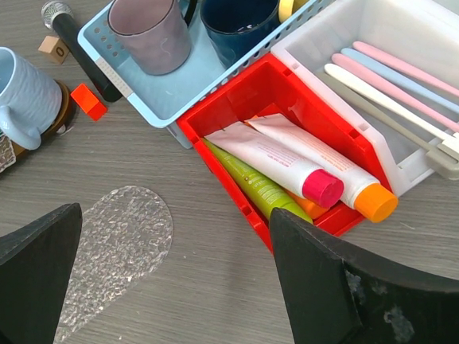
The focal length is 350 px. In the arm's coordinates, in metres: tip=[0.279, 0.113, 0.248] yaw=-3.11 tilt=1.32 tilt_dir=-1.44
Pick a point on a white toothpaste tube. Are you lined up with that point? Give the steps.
White toothpaste tube: pixel (290, 170)
Going straight down, the gripper lands at: (253, 280)
Gap right in the image ≈ 0.050 m
Gap up in the image ≈ 0.077 m
Image right, in the arm's axes = (cos(yaw), sin(yaw)) = (cos(-3.11), sin(-3.11)) = (-1.000, -0.032)
Image up, in the arm's axes = (-sin(yaw), cos(yaw)) = (0.032, -1.000)
Move = gap right × image right + gap up × image up = 0.050 × (-1.000, -0.032) + 0.077 × (0.032, -1.000) = (-0.048, -0.079) m
New position = tip + move = (0.279, 0.113) + (-0.048, -0.079) = (0.231, 0.034) m
Length of the move = √((-0.048)² + (-0.079)²) = 0.092 m
Lined up (within 0.02 m)? 0.092 ≥ 0.02, so no
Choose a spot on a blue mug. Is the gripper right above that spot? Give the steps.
Blue mug: pixel (9, 91)
Going straight down, the gripper lands at: (253, 280)
Gap right in the image ≈ -0.256 m
Gap up in the image ≈ 0.212 m
Image right, in the arm's axes = (cos(yaw), sin(yaw)) = (cos(-3.11), sin(-3.11)) = (-1.000, -0.032)
Image up, in the arm's axes = (-sin(yaw), cos(yaw)) = (0.032, -1.000)
Move = gap right × image right + gap up × image up = -0.256 × (-1.000, -0.032) + 0.212 × (0.032, -1.000) = (0.263, -0.204) m
New position = tip + move = (0.279, 0.113) + (0.263, -0.204) = (0.542, -0.091) m
Length of the move = √(0.263² + (-0.204)²) = 0.333 m
Lined up (within 0.02 m)? 0.333 ≥ 0.02, so no
